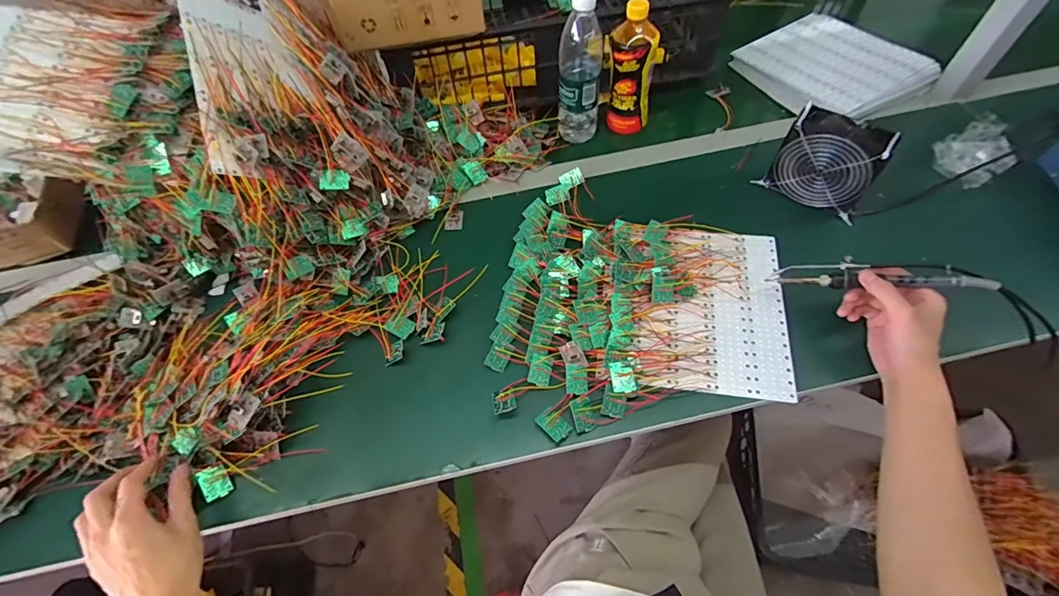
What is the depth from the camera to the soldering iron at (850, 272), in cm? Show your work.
Edge pixels: (767, 280), (1001, 283)
True size across the line of sight ≈ 27.7 cm
Size in pixels = sqrt((1001 - 767)^2 + (283 - 280)^2) = 234 px
Focal length ≈ 450 px
Depth = focal length * true size / size in pixels = 450 * 27.7 / 234 = 53.3 cm
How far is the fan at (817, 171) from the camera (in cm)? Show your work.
Edge pixels: (751, 182), (900, 133)
True size across the line of sight ≈ 21.5 cm
Size in pixels = sqrt((900 - 751)^2 + (182 - 133)^2) = 157 px
Depth = focal length * true size / size in pixels = 450 * 21.5 / 157 = 61.6 cm
